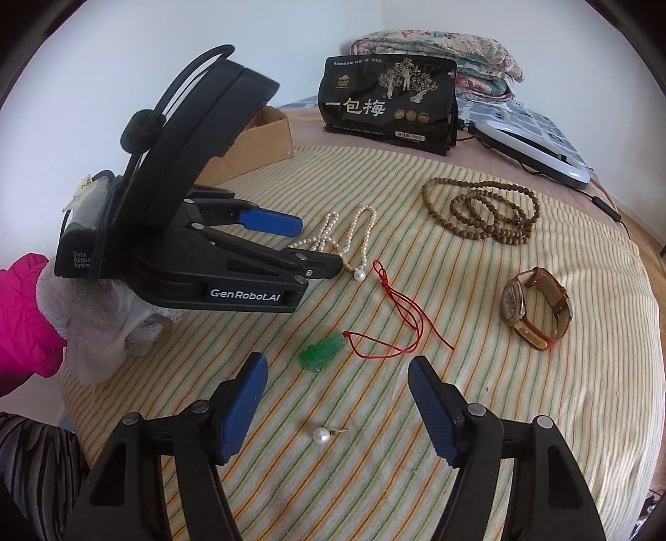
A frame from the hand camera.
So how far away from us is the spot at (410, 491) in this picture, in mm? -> The photo places the spot at (410, 491) at a depth of 96 mm.
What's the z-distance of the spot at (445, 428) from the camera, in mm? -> The spot at (445, 428) has a depth from the camera of 69 mm.
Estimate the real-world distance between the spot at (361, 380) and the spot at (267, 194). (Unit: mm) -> Measured point to point, the spot at (361, 380) and the spot at (267, 194) are 226 mm apart.
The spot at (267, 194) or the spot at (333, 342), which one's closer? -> Of the spot at (267, 194) and the spot at (333, 342), the one nearer the lens is the spot at (333, 342).
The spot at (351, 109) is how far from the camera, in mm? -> The z-distance from the camera to the spot at (351, 109) is 352 mm.
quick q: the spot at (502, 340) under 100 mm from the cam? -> no
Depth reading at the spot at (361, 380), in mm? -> The photo places the spot at (361, 380) at a depth of 139 mm.
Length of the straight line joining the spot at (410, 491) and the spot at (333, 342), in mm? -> The Euclidean distance from the spot at (410, 491) to the spot at (333, 342) measures 99 mm.
